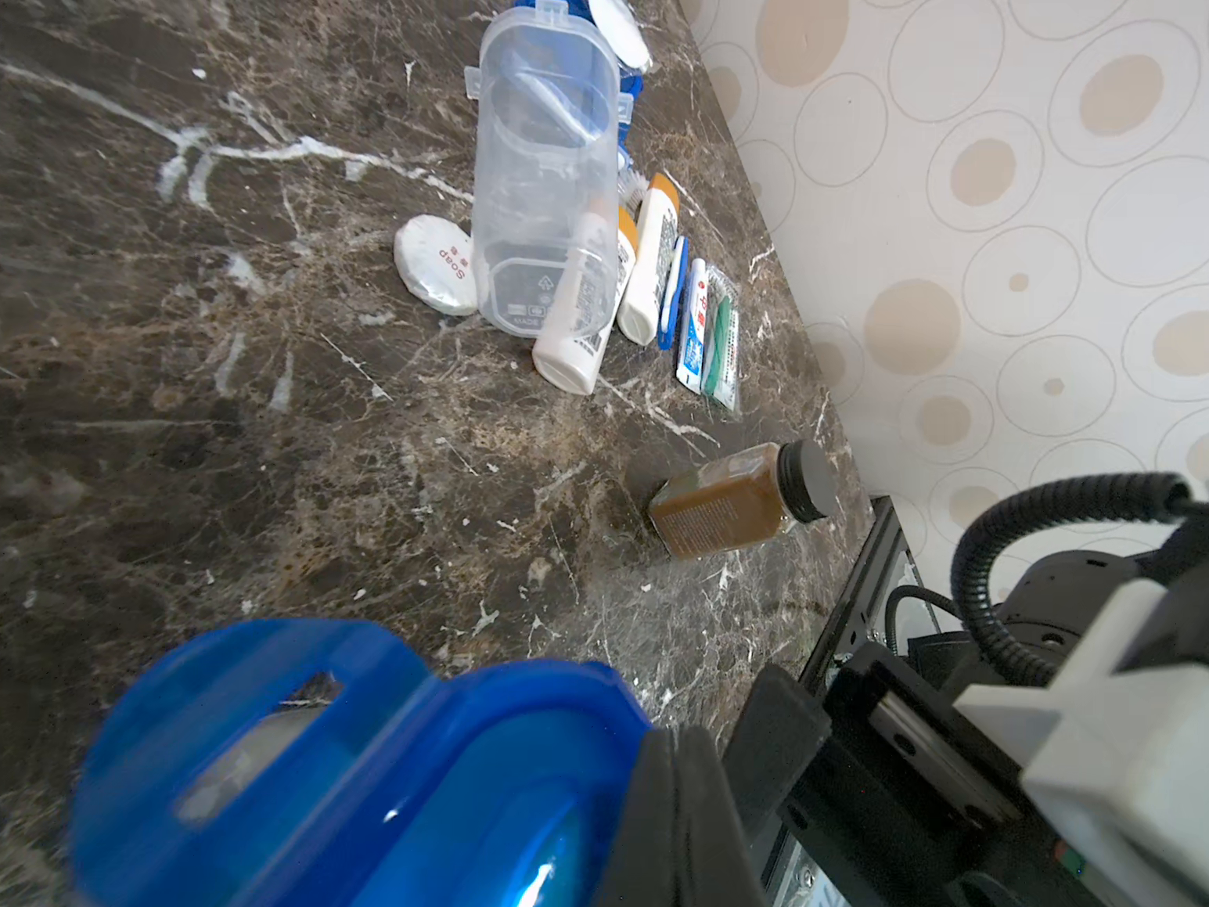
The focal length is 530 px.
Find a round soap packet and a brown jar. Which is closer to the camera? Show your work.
Round soap packet: pixel (430, 247), depth ~ 24.7 cm
Brown jar: pixel (743, 498), depth ~ 29.2 cm
Depths: 24.7 < 29.2
Answer: round soap packet
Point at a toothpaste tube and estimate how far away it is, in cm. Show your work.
Pixel: (691, 338)
Edge pixels: (689, 388), (696, 258)
Apparent size = sqrt((696 - 689)**2 + (388 - 258)**2) = 130 px
True size ~ 10.4 cm
Distance = focal length * true size / apparent size = 530 * 10.4 / 130 = 42.4 cm
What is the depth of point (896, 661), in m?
0.141
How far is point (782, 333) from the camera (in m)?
0.564
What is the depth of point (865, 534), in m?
0.611
